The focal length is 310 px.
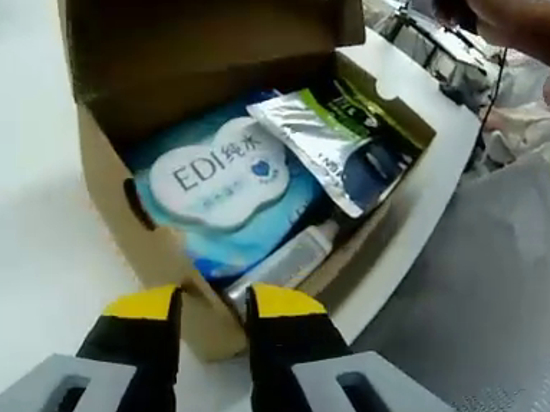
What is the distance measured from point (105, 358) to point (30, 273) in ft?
0.484

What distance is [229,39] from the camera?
0.645ft

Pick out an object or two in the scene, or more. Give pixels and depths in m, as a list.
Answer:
- cardboard shoe box [175, 256]: 0.120 m

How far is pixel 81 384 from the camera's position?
0.050 meters

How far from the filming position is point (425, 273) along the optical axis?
293mm

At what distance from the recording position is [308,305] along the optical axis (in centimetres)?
10.0

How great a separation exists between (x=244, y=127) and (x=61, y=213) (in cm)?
16.2

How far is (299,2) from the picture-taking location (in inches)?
9.17

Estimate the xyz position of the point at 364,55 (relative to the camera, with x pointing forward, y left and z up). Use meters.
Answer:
(0.631, -0.224, 0.339)

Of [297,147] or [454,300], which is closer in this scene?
[297,147]

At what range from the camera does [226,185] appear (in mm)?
211

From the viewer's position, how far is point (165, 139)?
210mm

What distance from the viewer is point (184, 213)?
0.193 metres

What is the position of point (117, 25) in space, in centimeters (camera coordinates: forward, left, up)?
(12.7, 8.4, 9.8)

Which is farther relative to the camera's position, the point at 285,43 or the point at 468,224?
the point at 468,224

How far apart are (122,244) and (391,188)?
0.681 ft

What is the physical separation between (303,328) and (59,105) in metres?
0.296

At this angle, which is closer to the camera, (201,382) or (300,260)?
(201,382)
